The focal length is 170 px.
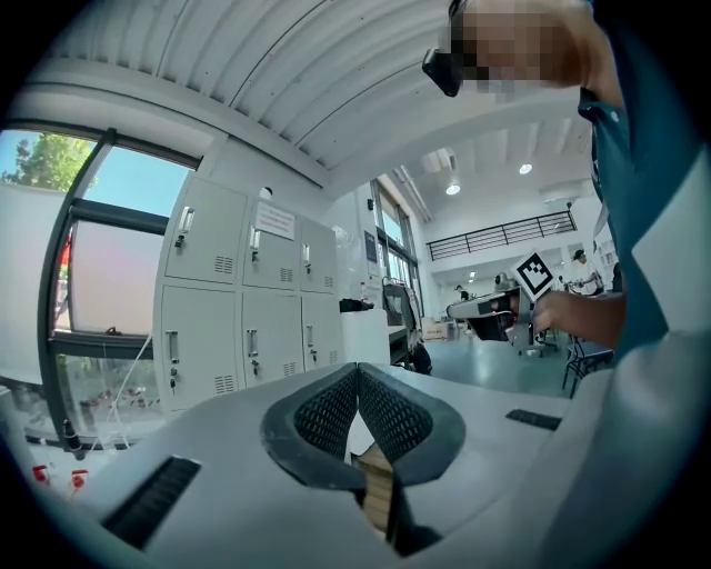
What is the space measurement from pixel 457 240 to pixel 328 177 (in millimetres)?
6307

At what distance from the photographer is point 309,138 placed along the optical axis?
4.569ft

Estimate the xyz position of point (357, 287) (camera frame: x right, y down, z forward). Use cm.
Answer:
(1.0, 4.2, 147.1)

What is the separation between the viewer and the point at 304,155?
5.115 feet

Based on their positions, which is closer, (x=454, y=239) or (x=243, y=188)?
(x=243, y=188)

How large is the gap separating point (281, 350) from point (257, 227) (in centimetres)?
59.1

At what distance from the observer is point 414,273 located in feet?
18.90

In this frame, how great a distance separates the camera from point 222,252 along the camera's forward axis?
56.7cm

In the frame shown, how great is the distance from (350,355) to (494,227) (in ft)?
24.59

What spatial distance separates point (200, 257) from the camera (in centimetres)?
49.3

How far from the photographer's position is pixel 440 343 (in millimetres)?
3877

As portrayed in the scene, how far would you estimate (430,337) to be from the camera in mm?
4437

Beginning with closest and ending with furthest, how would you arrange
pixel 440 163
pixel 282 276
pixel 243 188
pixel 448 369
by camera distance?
pixel 282 276
pixel 243 188
pixel 448 369
pixel 440 163

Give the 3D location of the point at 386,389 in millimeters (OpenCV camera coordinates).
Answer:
(16, 58, 82)

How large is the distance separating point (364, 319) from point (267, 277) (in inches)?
29.02

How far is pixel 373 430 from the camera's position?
3.27 inches

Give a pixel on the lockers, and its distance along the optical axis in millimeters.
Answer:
(240,323), 585 millimeters

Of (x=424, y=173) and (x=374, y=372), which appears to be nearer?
(x=374, y=372)
